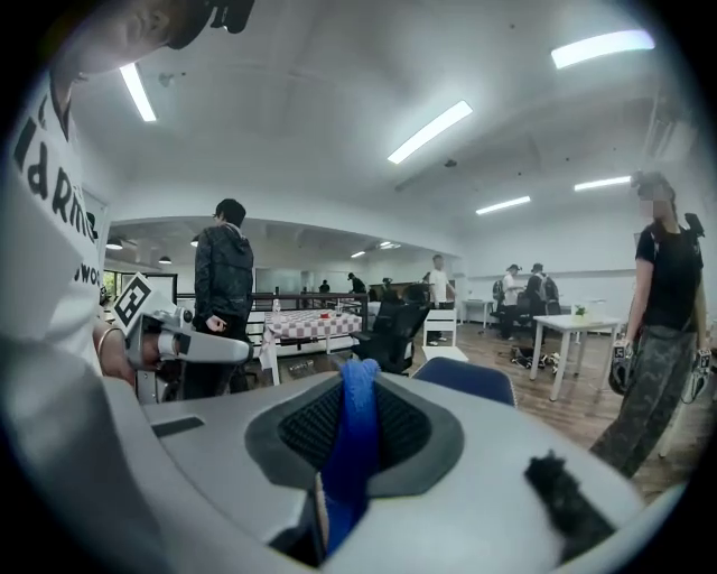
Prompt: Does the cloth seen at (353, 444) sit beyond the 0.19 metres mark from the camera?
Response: No

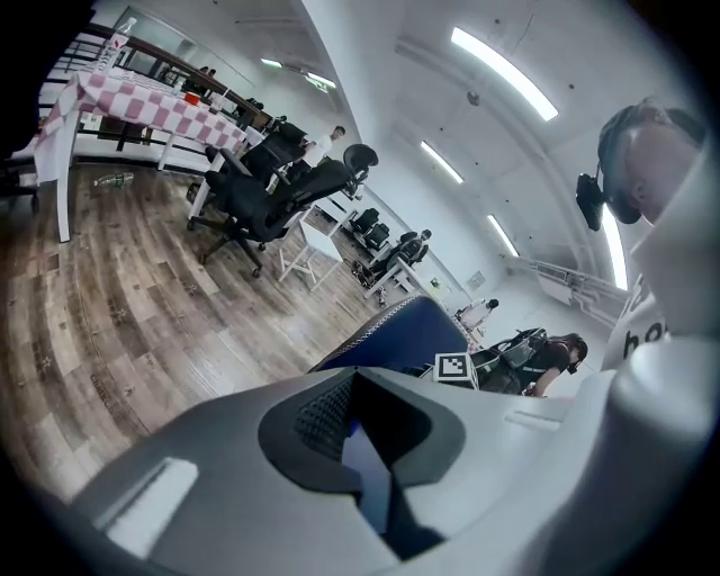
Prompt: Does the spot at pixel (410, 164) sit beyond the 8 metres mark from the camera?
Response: No

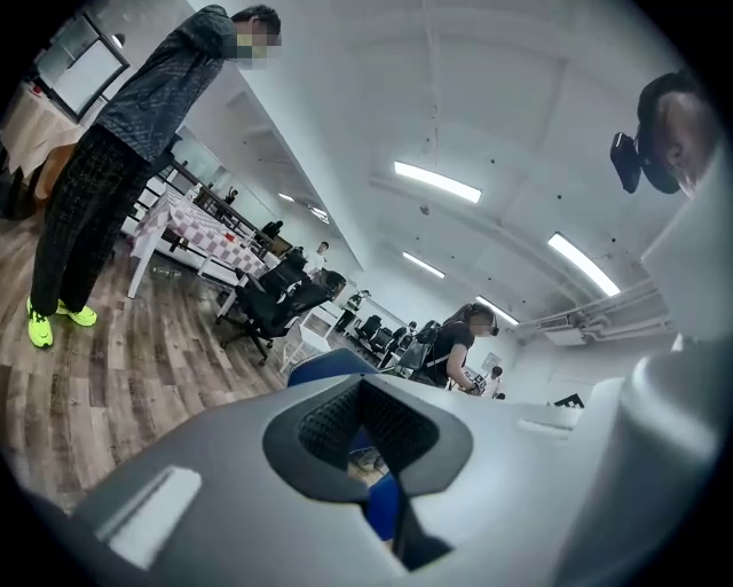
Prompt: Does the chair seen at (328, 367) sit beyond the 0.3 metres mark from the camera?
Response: Yes

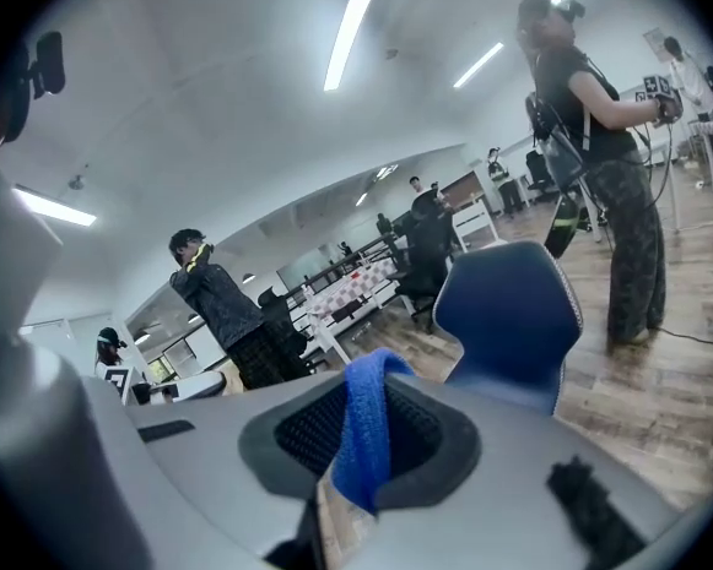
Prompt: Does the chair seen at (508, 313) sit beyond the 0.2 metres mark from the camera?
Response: Yes

